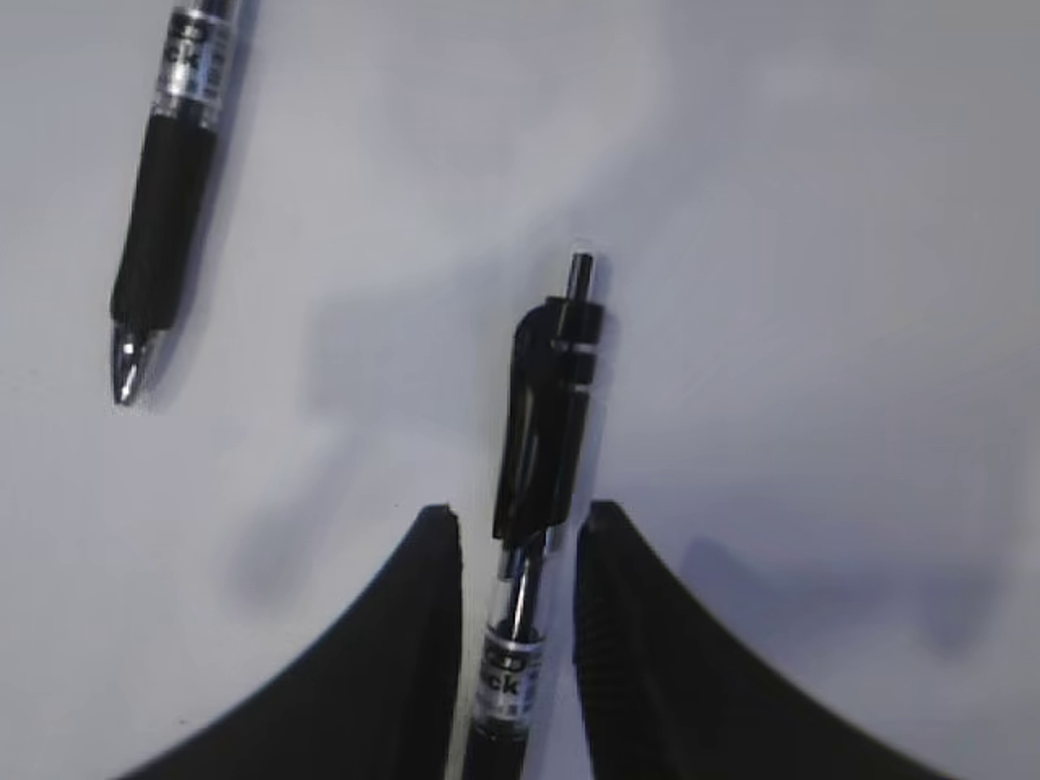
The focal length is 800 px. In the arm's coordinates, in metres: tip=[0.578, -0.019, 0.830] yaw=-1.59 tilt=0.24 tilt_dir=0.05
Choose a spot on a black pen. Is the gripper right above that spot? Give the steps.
Black pen: pixel (543, 423)
Spot straight below the gripper: (514, 461)
Offset right in the picture: about 0.005 m
Offset up in the picture: about 0.007 m
Picture right, in the arm's axes = (cos(yaw), sin(yaw)) = (cos(-1.59), sin(-1.59)) = (-0.019, -1.000)
Picture up, in the arm's axes = (-sin(yaw), cos(yaw)) = (1.000, -0.019)
Move = offset right * picture right + offset up * picture up = 0.005 * (-0.019, -1.000) + 0.007 * (1.000, -0.019) = (0.007, -0.005) m
New position = tip + move = (0.578, -0.019) + (0.007, -0.005) = (0.585, -0.024) m
Distance to move = sqrt(0.007^2 + (-0.005)^2) = 0.009 m
Lined up (within 0.02 m)? 0.009 < 0.02, so yes
